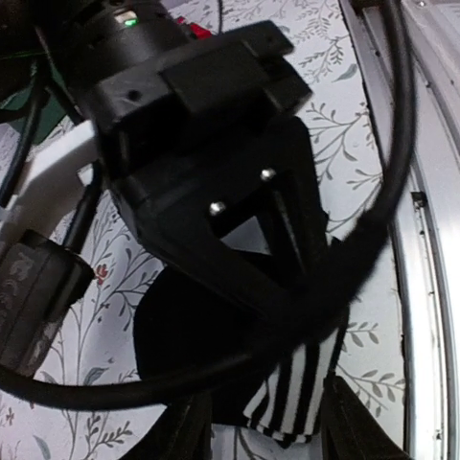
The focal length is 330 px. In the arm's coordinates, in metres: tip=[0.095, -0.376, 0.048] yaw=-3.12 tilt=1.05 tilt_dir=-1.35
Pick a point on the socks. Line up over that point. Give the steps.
Socks: pixel (287, 407)
Spot straight below the gripper: (287, 394)
Offset right in the image ≈ 0.000 m
Offset up in the image ≈ -0.005 m
Image right, in the arm's axes = (cos(yaw), sin(yaw)) = (cos(-3.12), sin(-3.12)) = (-1.000, -0.022)
Image up, in the arm's axes = (-sin(yaw), cos(yaw)) = (0.022, -1.000)
Move = offset right × image right + offset up × image up = 0.000 × (-1.000, -0.022) + (-0.005) × (0.022, -1.000) = (0.000, 0.005) m
Goal = tip + move = (0.095, -0.376) + (0.000, 0.005) = (0.095, -0.371) m
Length of the move = √(0.000² + 0.005²) = 0.005 m
Lined up before moving (within 0.02 m)? 0.005 < 0.02, so yes
